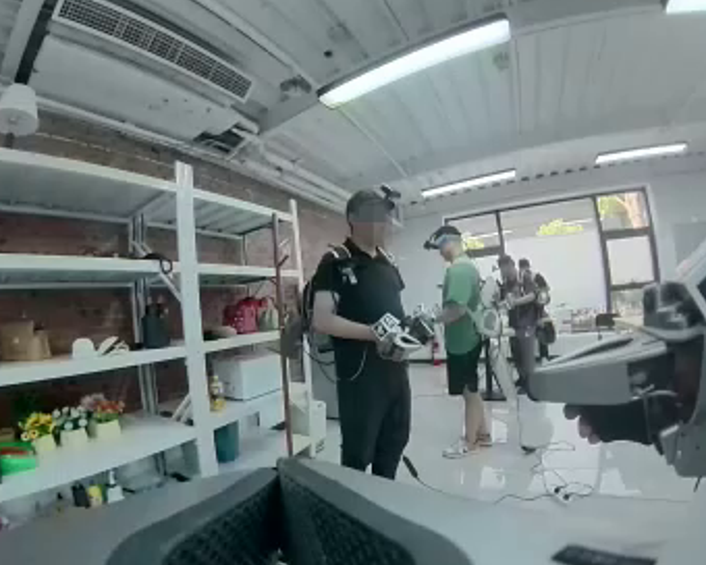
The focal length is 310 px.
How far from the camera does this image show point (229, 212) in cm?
196.4

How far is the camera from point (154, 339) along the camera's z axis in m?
1.239

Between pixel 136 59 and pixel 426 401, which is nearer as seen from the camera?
pixel 136 59

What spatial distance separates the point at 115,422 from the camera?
1.135 meters

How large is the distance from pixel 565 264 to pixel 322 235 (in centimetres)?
416.3

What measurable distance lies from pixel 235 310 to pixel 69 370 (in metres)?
1.147

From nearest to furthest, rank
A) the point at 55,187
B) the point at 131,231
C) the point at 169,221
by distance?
the point at 55,187, the point at 131,231, the point at 169,221

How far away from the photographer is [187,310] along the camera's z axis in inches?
54.46

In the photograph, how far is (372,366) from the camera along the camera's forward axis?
1.386 m

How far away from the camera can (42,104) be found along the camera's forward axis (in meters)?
1.120

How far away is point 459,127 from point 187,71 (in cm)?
279.2

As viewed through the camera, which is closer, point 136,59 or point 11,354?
point 11,354

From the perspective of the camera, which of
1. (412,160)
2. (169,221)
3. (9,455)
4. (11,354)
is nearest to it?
(9,455)

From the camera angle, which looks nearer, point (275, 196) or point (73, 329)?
point (73, 329)

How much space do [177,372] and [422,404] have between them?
269.7 centimetres

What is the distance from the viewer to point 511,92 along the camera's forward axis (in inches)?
105.28

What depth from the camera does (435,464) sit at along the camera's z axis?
2065 millimetres

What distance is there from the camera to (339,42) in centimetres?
189.4

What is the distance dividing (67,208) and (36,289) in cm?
49.9

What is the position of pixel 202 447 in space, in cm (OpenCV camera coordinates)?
(-73.6, 84.1, 132.3)

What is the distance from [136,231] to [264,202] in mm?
1530

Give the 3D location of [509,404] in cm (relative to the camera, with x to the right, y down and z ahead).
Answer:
(176.0, 127.1, 325.4)

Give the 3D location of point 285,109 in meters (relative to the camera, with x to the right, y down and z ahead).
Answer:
(-0.489, -1.416, 2.369)
